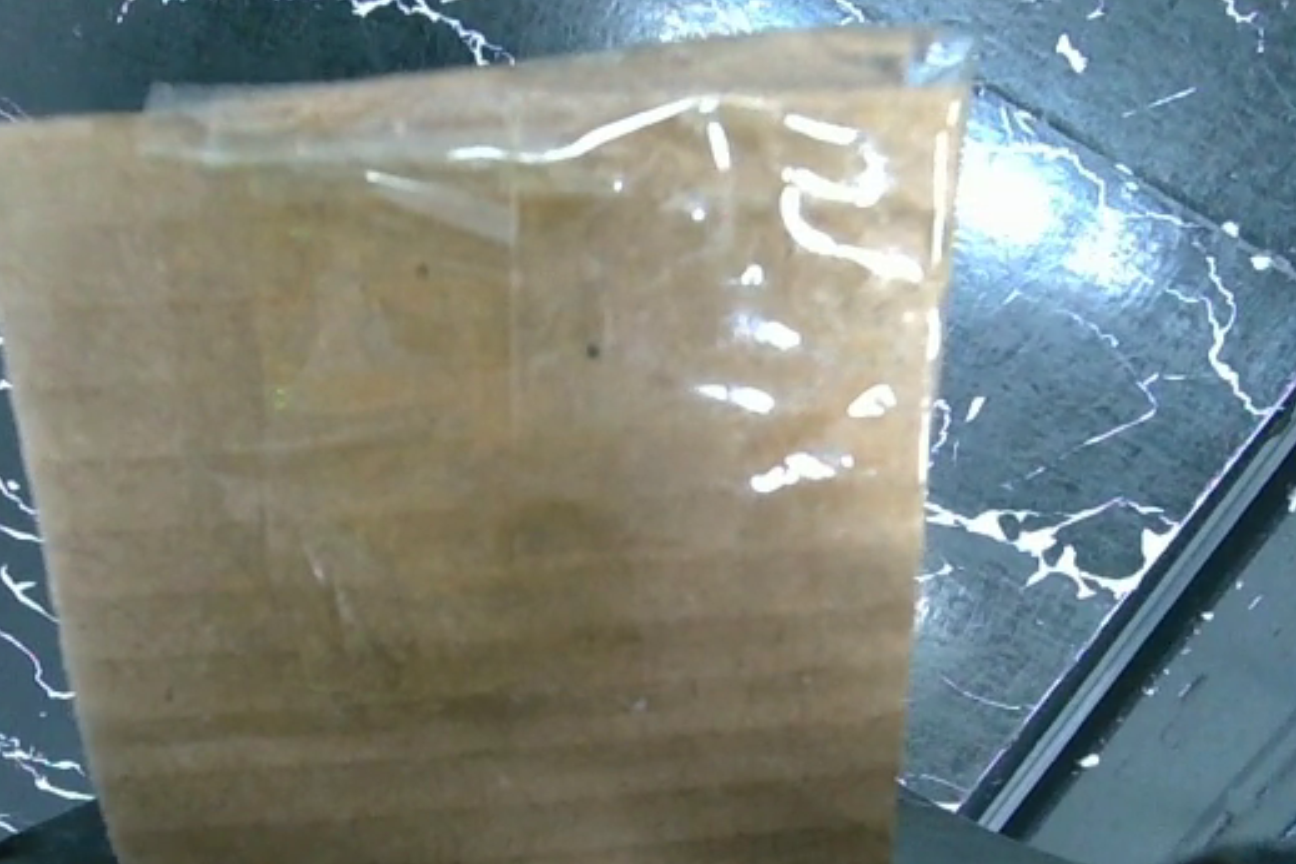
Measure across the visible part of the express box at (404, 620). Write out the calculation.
Actual size ≈ 6.0 cm
Endpoints: (63, 653), (916, 572)
Size in pixels = sqrt((916 - 63)^2 + (653 - 572)^2) = 857 px
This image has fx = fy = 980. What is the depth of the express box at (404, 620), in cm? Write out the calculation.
Distance = focal length * actual size / size in pixels = 980 * 6.0 / 857 = 6.9 cm
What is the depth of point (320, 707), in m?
0.069
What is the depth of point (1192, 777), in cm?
26.9
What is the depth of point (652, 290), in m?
0.061
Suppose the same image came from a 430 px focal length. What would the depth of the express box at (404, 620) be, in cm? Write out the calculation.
Distance = focal length * actual size / size in pixels = 430 * 6.0 / 857 = 3.0 cm
